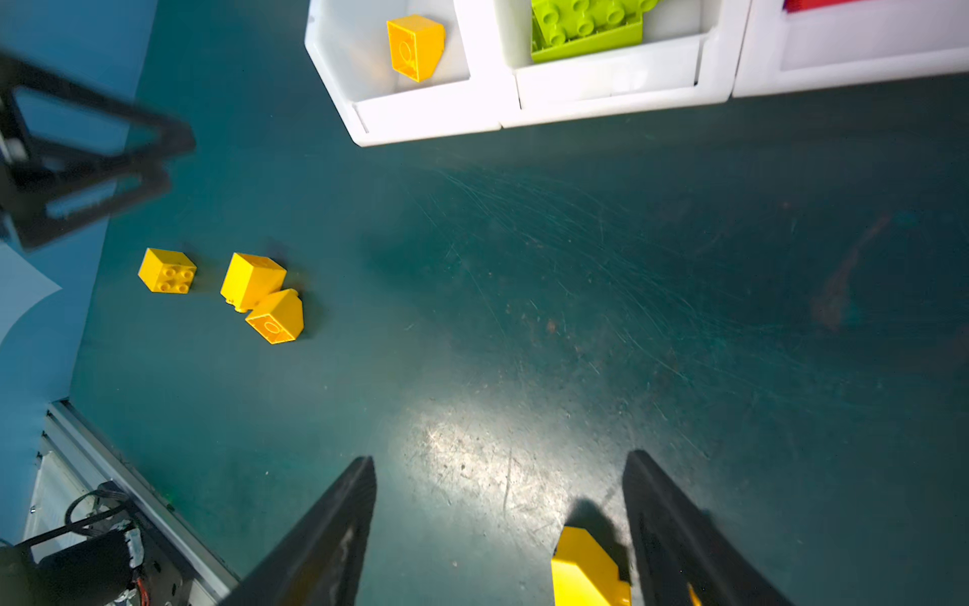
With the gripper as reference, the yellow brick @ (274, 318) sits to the left.
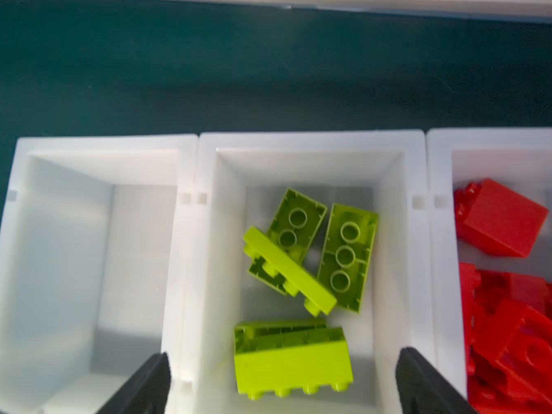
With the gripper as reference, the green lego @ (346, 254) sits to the right.
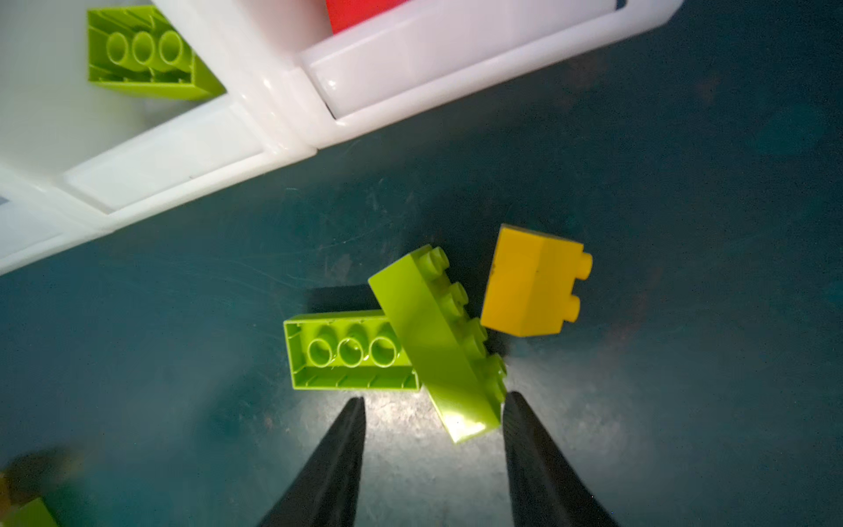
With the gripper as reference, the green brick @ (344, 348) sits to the left.
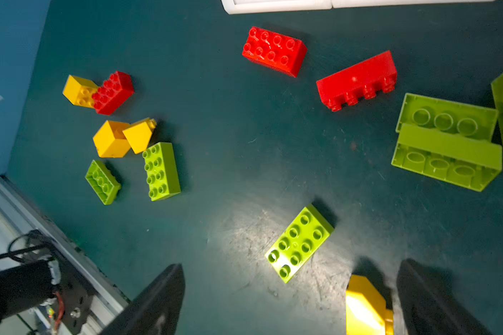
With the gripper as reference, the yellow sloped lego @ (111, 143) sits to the left.
